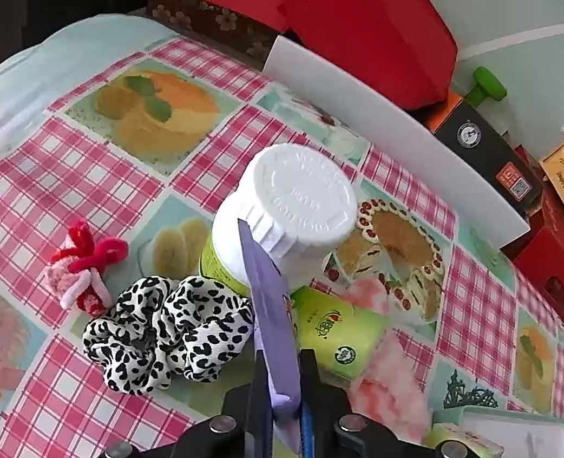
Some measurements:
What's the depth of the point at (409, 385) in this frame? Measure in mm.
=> 191 millimeters.
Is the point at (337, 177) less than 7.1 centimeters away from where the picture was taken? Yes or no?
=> No.
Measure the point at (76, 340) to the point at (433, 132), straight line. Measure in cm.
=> 39.2 centimeters.
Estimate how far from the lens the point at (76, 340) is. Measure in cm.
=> 15.5 centimeters.
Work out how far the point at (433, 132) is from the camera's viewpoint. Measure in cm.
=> 34.9 centimeters.
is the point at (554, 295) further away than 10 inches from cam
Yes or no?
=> Yes.
